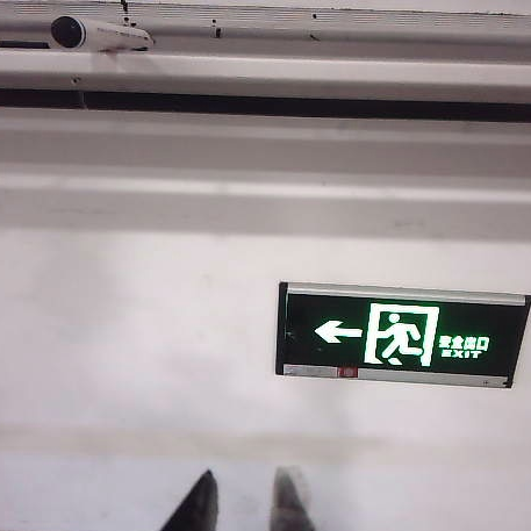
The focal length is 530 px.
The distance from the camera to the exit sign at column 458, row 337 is 81.1 cm.
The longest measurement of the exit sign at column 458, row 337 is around 36.8 cm.
